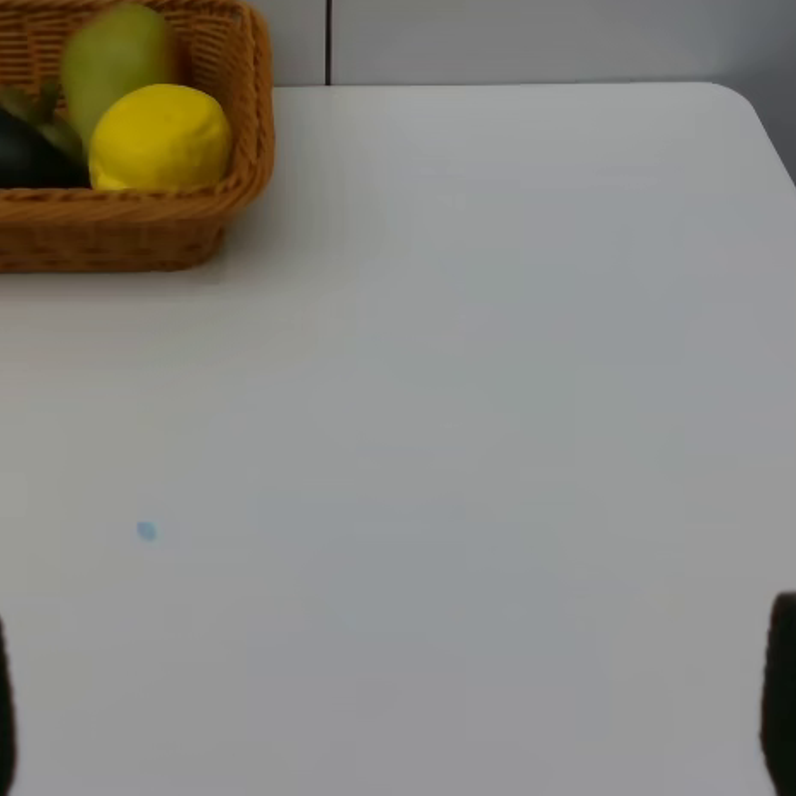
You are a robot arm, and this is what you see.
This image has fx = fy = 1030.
fingers to the lemon how far
Report lengths in inches.
Answer: 16.9 inches.
